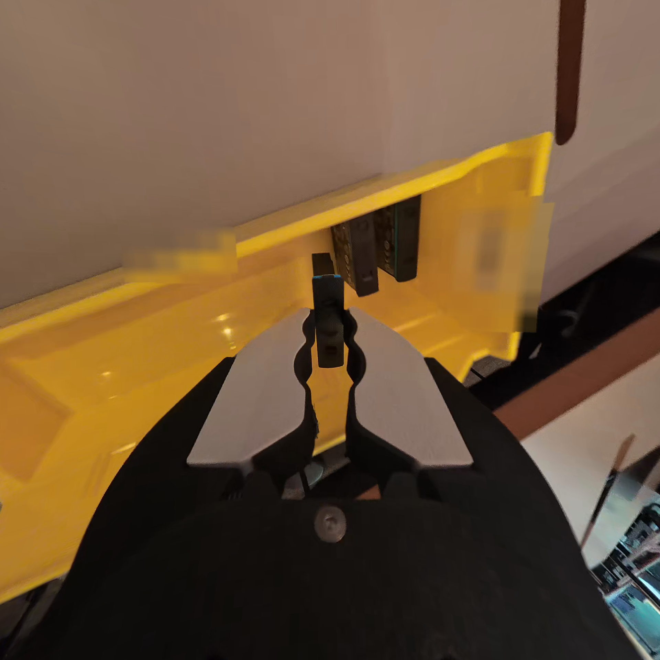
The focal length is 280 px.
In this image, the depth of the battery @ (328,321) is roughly 0.14 m.
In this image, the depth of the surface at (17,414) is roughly 0.16 m.
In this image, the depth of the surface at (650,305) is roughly 0.28 m.
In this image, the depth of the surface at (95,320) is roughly 0.17 m.
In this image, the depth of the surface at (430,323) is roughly 0.18 m.
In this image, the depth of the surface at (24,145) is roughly 0.13 m.
